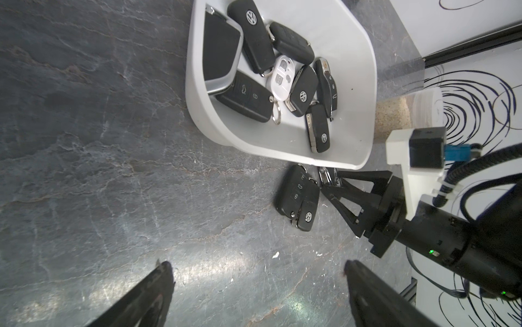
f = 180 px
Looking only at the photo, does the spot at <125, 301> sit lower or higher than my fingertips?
Lower.
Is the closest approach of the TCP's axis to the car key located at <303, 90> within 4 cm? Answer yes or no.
No.
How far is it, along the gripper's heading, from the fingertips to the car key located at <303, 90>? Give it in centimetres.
18.9 cm.
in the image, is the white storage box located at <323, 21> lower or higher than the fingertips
Higher.
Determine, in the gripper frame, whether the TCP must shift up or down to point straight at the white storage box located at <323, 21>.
Up.
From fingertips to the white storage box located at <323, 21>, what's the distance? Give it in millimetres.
251 mm.
